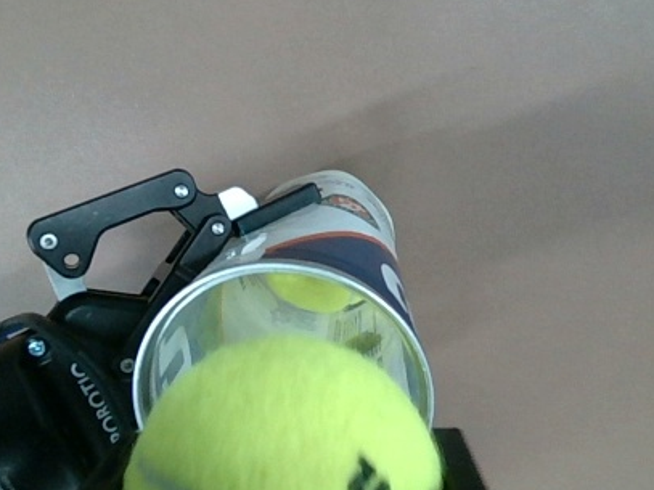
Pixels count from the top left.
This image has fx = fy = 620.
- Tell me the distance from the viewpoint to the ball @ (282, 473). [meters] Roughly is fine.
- approximately 0.11 m
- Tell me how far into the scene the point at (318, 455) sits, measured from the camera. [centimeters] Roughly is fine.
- approximately 11 cm
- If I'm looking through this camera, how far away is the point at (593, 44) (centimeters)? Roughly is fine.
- approximately 32 cm
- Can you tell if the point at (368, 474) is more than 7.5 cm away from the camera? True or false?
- true
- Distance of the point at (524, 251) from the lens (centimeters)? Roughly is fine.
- approximately 36 cm
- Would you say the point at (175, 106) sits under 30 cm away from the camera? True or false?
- false
